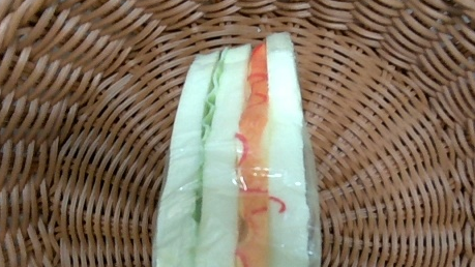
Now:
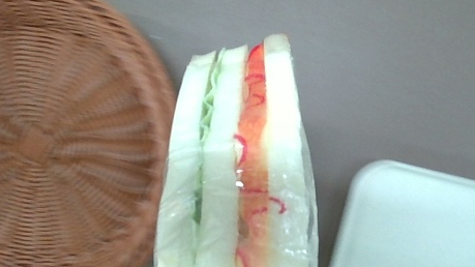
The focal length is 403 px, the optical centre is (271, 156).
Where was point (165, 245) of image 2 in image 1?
moved
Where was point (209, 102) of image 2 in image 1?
moved
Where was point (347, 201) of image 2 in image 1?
out of view
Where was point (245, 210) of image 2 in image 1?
moved
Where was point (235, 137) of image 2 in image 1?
moved
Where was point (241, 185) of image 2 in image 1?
moved
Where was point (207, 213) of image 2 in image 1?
moved
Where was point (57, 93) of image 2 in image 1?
[324, 154]
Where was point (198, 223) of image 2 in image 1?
moved
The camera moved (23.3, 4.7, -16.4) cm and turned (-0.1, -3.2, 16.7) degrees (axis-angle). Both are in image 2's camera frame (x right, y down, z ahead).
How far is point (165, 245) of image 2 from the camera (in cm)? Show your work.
In image 1: it moved, so can't triangulate
Depth by eye ~ 12.3 cm
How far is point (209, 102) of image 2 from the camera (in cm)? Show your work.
In image 1: it moved, so can't triangulate
Depth by eye ~ 15.9 cm
